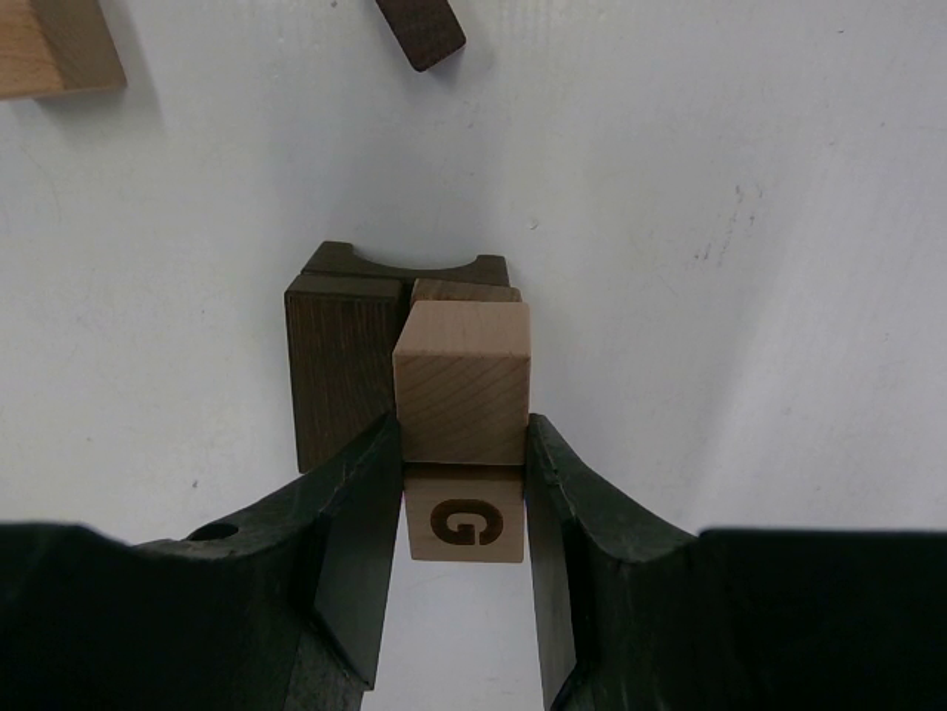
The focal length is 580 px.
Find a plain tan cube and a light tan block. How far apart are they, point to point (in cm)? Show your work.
Plain tan cube: at (56, 48), depth ≈ 13.9 cm
Light tan block: at (462, 351), depth ≈ 12.4 cm
Offset across the image ≈ 12.3 cm
Depth offset = 13.9 - 12.4 = 1.5 cm
Total distance = sqrt(offset across the image^2 + depth offset^2) = sqrt(12.3^2 + 1.5^2) = 12.4 cm
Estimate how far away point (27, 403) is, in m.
0.21
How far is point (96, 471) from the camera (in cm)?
22.8
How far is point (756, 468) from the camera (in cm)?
23.6
